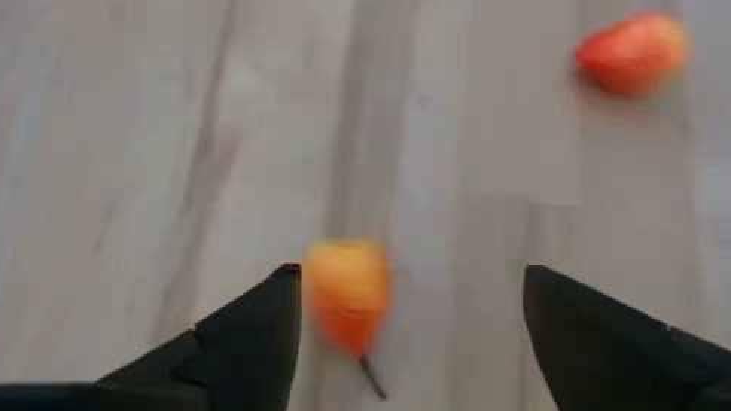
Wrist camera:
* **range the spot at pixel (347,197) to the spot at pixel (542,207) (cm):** 7.1
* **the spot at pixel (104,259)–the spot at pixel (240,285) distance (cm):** 4.3
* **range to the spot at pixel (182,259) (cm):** 15.5
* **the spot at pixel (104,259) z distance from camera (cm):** 15.2
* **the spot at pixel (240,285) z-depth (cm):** 15.5
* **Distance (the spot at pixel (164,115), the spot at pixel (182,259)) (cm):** 5.2
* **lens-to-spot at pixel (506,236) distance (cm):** 17.0
